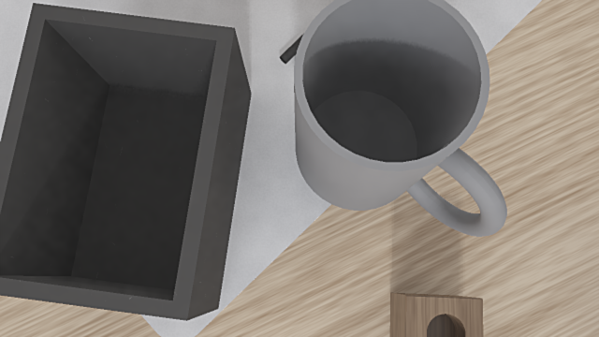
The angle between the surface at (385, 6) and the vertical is 0°.
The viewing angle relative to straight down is 11°.
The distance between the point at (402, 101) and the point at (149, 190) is 141 millimetres.
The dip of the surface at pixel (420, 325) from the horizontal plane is 0°.
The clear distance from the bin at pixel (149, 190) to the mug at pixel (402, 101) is 28 millimetres.
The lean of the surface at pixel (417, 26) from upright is 0°.
